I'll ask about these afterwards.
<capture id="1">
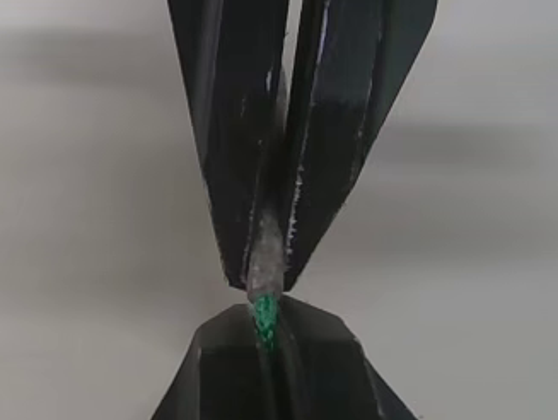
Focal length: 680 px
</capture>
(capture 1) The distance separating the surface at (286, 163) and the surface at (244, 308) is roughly 2.0 centimetres.
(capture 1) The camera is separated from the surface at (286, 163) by 9.0 centimetres.
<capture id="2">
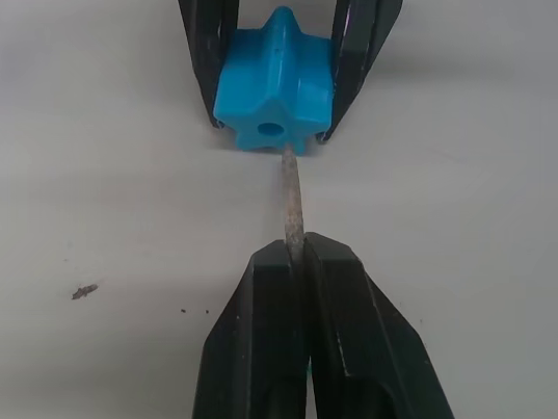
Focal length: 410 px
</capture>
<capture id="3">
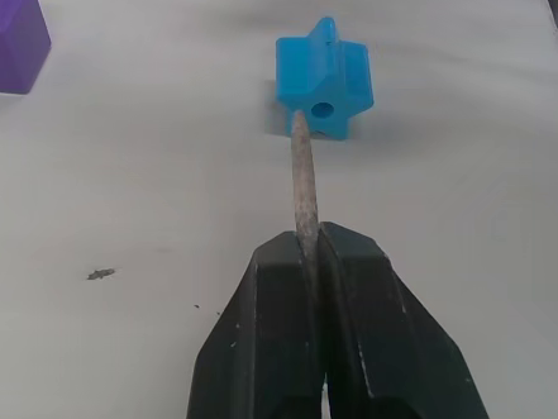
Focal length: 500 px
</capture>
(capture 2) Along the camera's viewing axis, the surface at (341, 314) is 6.5 centimetres out.
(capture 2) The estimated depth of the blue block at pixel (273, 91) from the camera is 10.4 centimetres.
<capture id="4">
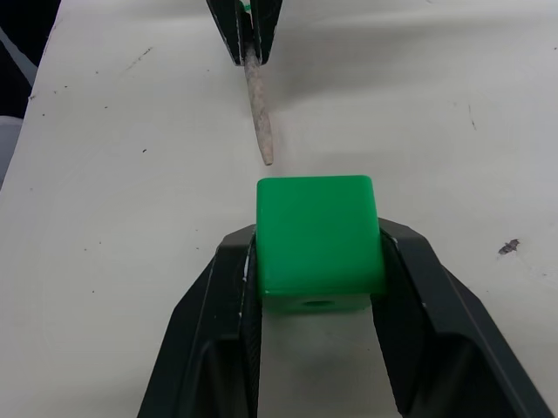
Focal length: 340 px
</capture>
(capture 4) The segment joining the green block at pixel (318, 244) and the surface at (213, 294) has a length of 2.5 centimetres.
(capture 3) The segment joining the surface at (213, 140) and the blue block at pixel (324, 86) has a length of 4.2 centimetres.
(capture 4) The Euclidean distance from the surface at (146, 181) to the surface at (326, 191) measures 6.7 centimetres.
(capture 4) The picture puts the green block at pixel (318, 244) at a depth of 7.5 centimetres.
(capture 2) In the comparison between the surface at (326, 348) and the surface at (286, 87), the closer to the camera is the surface at (326, 348).
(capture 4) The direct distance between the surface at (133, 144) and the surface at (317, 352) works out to 9.5 centimetres.
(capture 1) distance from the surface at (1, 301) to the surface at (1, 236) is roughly 1.4 centimetres
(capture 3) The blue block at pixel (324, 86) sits 15.5 centimetres from the camera.
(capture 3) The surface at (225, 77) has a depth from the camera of 18.8 centimetres.
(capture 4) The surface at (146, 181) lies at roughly 11.7 centimetres from the camera.
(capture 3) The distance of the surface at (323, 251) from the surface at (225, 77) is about 12.1 centimetres.
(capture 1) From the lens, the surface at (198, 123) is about 8.6 centimetres away.
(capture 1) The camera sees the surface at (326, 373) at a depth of 7.3 centimetres.
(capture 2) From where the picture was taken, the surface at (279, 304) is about 6.7 centimetres away.
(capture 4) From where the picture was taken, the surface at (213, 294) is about 6.4 centimetres away.
